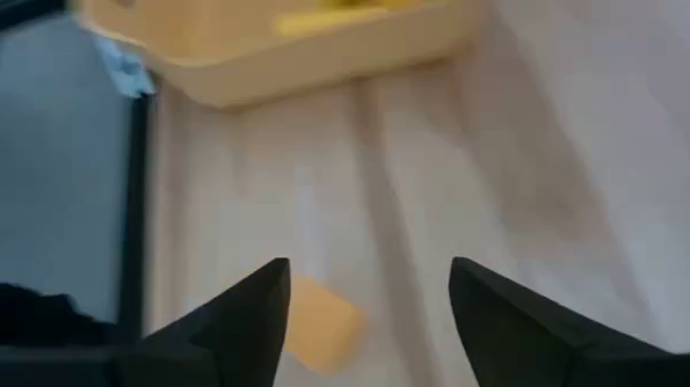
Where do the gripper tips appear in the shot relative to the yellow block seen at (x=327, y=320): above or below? Above
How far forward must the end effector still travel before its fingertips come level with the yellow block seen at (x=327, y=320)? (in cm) Approx. 4.0 centimeters
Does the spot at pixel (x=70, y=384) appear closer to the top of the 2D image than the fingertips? No
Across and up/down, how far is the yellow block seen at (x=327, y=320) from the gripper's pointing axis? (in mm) Left by 14 millimeters / down by 46 millimeters
